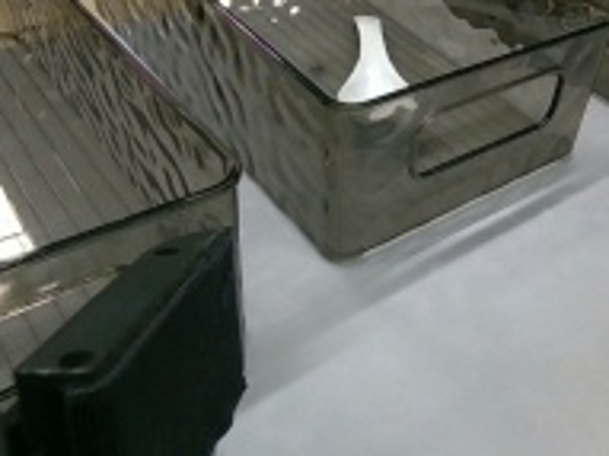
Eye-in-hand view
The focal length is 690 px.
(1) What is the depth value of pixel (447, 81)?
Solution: Depth: 0.245 m.
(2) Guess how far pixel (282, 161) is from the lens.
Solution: It's 0.285 m away.
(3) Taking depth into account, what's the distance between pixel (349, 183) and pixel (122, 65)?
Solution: The distance is about 0.090 m.
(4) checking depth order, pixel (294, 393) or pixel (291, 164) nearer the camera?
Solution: Going with pixel (294, 393).
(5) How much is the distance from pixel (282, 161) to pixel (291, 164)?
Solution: They're about 0.008 m apart.
